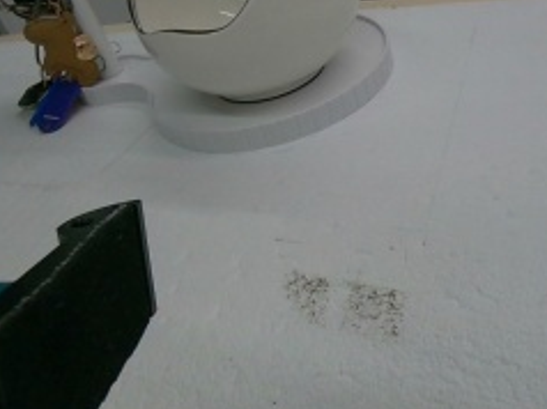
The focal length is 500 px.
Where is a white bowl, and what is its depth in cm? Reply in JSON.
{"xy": [233, 44], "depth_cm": 25.2}
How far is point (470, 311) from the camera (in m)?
0.177
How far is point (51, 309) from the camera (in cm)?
6.5
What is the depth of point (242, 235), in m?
0.235
